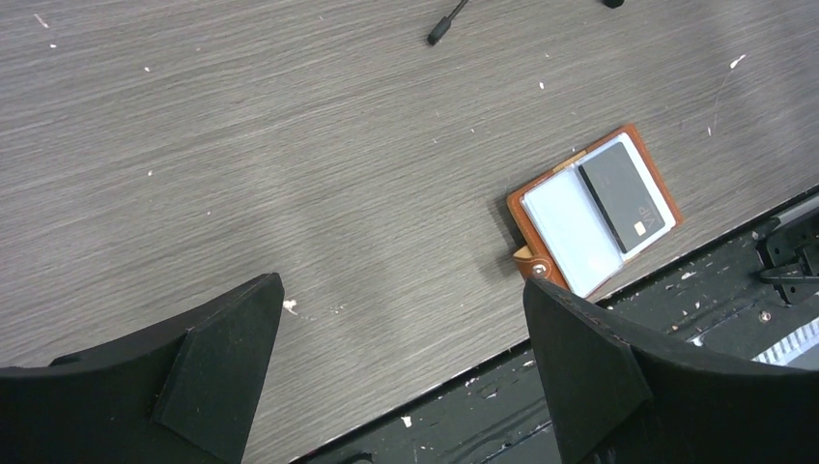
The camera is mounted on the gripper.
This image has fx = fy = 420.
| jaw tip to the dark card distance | 11 in |
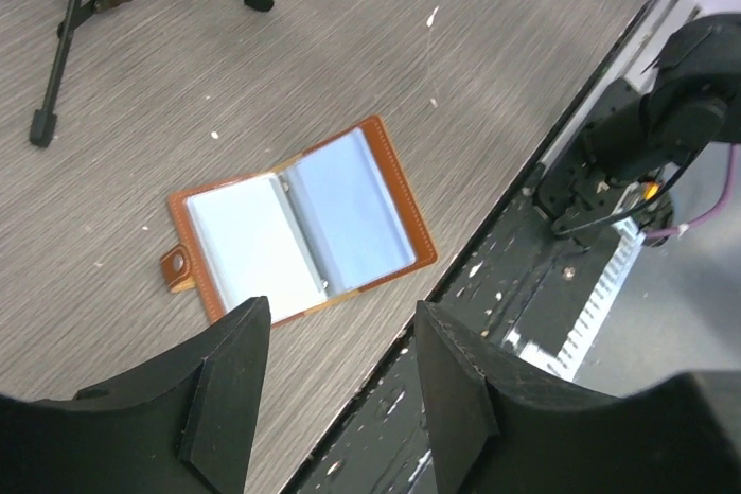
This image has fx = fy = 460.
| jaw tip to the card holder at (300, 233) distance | 6 in |
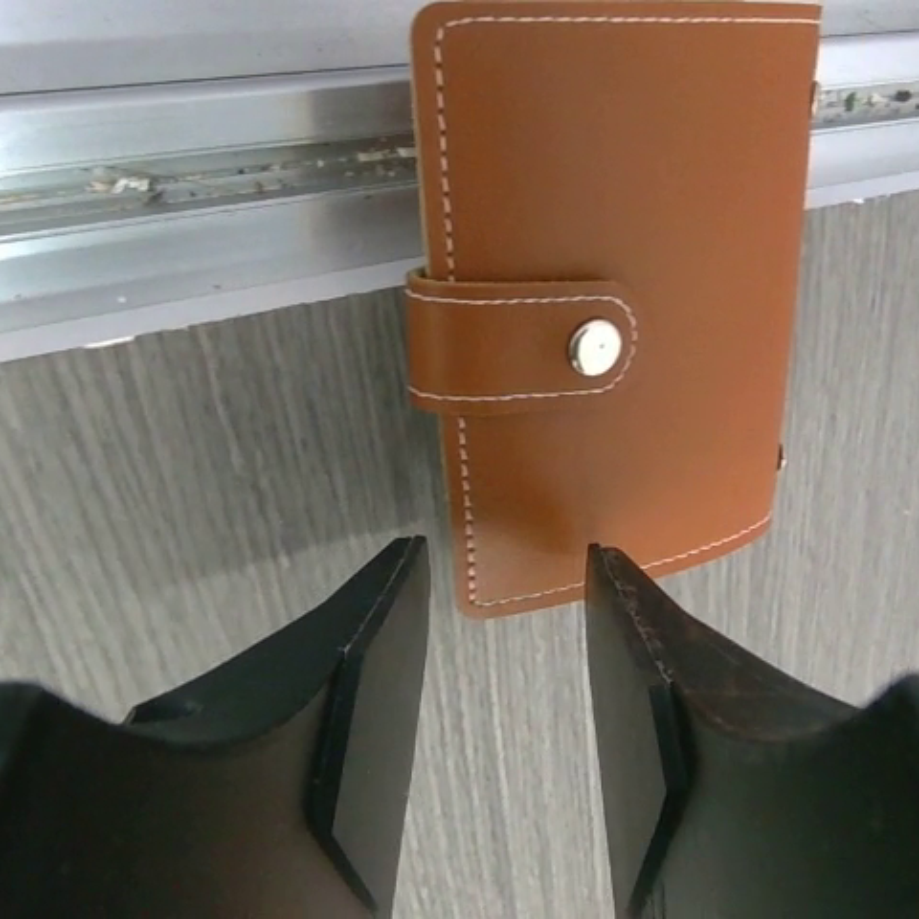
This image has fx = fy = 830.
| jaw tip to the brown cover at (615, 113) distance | 3 in |
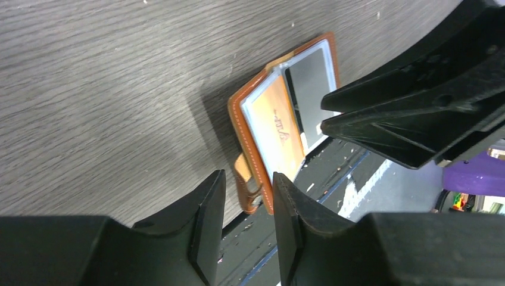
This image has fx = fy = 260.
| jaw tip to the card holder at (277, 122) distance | 3 in |
